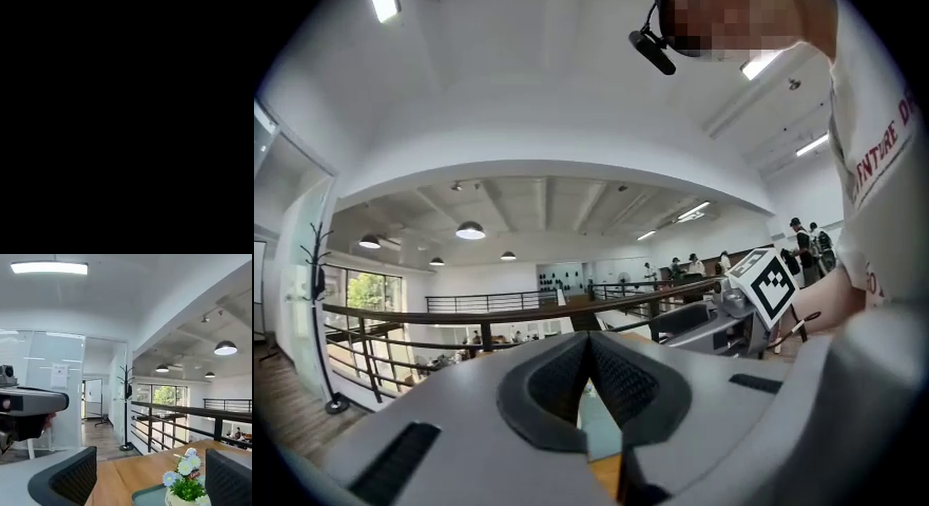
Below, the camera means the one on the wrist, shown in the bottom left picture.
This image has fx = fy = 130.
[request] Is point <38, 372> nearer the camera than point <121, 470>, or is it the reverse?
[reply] point <121, 470>
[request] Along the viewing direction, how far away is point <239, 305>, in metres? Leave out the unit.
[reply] 2.46
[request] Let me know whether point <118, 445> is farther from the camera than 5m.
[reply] no
